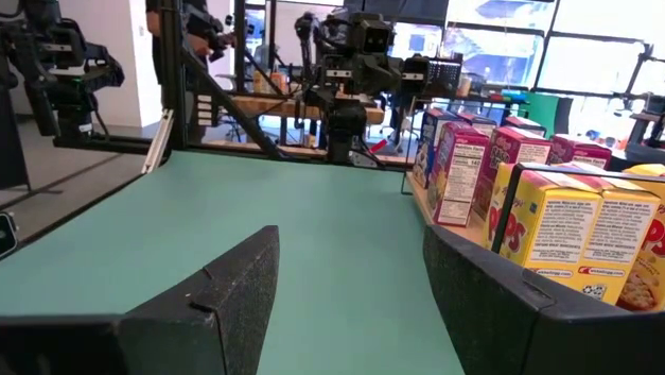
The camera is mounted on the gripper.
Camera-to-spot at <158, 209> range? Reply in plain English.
The camera is 0.461 m from the spot at <158, 209>.

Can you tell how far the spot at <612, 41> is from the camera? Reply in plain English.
About 3.312 m from the camera.

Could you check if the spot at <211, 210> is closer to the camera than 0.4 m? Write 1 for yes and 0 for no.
0

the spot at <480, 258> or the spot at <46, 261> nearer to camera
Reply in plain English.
The spot at <480, 258>.

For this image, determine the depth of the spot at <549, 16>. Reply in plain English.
Estimated at 3.317 m.

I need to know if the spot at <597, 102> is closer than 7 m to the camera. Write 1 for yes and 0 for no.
1

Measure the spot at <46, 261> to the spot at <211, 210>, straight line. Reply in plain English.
~0.185 m

